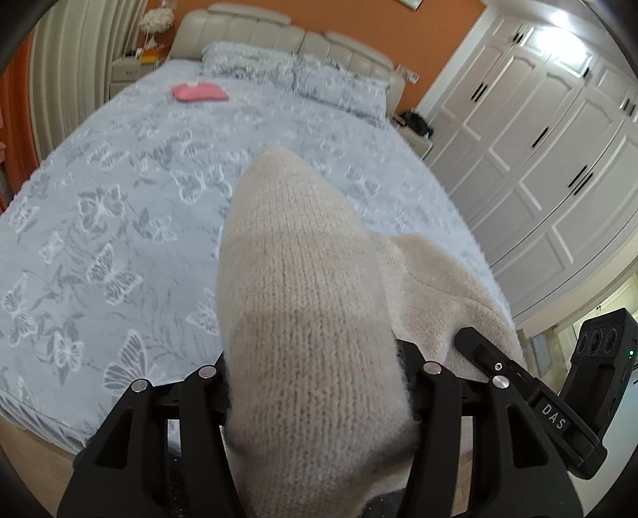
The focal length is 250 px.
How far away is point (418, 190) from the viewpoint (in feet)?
3.285

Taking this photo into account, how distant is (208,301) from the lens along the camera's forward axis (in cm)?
36.8

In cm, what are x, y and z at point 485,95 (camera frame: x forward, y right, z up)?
(140.6, 146.3, 142.9)

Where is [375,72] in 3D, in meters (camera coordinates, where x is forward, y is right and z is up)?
(1.472, 0.447, 1.456)

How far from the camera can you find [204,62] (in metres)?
1.009

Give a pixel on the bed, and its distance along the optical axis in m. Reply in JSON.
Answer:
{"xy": [119, 207], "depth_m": 0.377}

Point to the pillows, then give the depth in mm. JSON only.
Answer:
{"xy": [299, 71], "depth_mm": 1168}

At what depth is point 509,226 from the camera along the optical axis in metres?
1.315

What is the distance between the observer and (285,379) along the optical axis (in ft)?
0.227

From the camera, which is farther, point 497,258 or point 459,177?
point 459,177

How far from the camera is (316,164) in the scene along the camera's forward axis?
2.494 feet

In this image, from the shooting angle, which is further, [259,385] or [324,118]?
[324,118]

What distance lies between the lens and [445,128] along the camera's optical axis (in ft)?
6.180

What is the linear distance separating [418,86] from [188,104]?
215.6cm

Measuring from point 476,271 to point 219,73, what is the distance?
5.335ft

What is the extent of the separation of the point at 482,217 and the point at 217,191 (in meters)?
1.791

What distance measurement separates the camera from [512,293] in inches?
49.30

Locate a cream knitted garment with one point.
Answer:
[303,303]

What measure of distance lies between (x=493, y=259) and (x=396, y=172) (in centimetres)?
105.7
